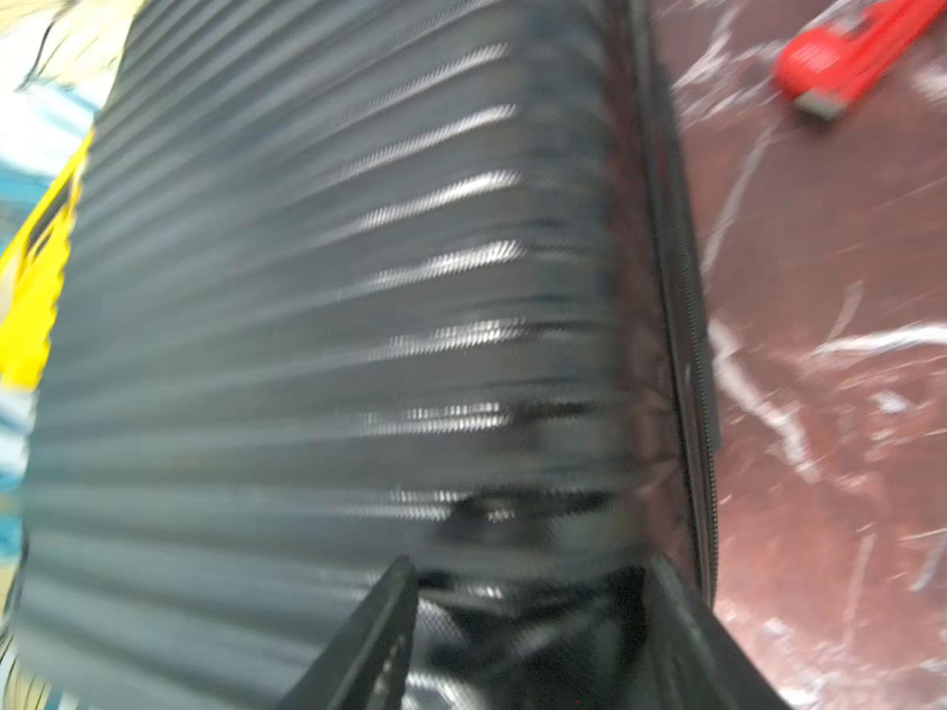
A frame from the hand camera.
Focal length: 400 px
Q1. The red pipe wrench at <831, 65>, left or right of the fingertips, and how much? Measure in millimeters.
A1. right 194 millimeters

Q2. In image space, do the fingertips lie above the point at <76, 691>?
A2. yes

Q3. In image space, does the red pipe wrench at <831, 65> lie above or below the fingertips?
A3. above

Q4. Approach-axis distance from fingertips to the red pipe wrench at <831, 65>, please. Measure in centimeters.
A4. 24.7 centimeters

